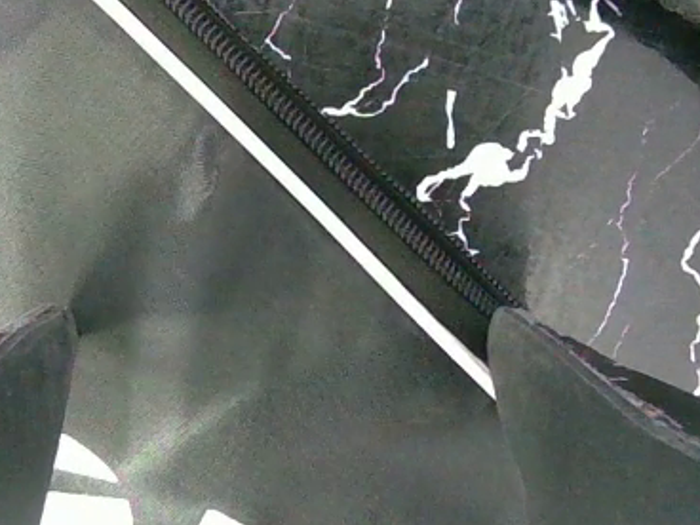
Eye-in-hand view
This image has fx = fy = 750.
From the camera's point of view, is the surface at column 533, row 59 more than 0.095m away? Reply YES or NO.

YES

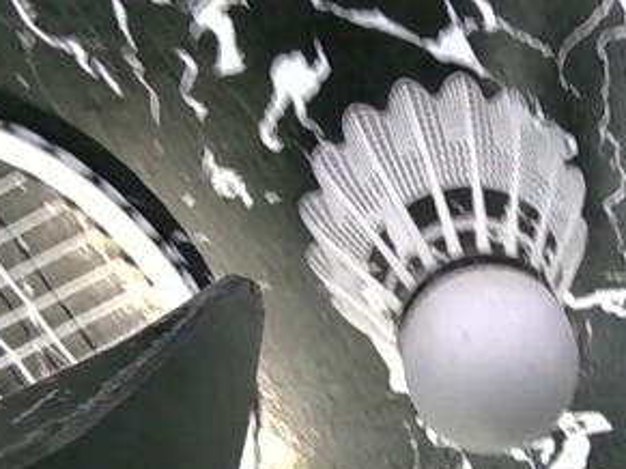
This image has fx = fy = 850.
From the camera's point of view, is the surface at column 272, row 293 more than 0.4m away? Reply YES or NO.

NO

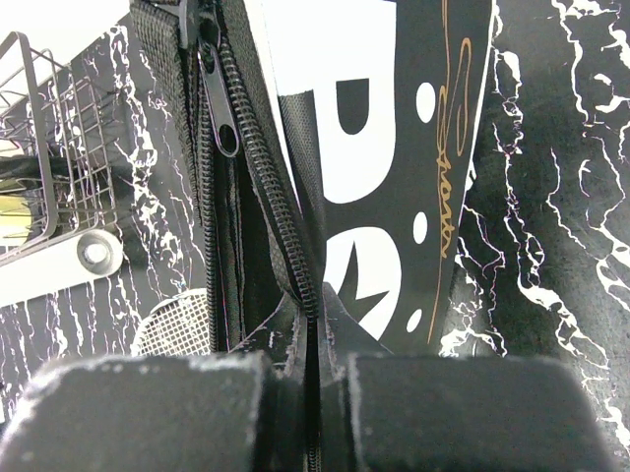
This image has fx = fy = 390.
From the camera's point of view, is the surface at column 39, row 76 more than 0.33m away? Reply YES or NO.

YES

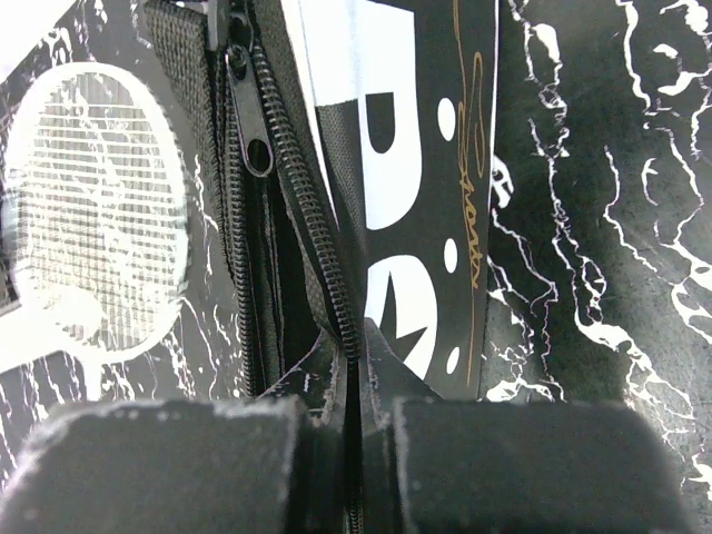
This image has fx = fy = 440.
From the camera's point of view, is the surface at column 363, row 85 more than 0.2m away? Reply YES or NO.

NO

